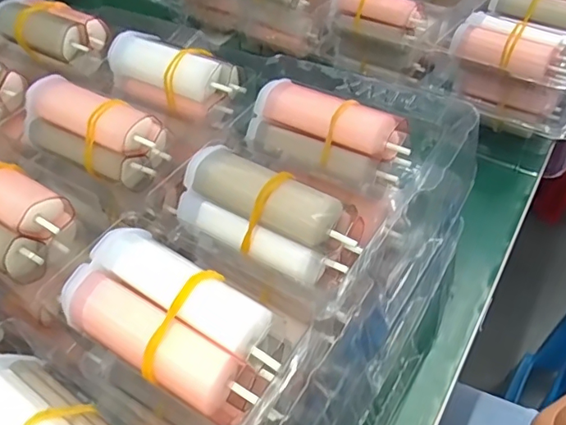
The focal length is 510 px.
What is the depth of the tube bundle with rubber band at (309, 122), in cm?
22.2
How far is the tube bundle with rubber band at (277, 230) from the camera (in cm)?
19.0
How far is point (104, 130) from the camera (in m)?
0.216
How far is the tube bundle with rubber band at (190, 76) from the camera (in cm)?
25.7
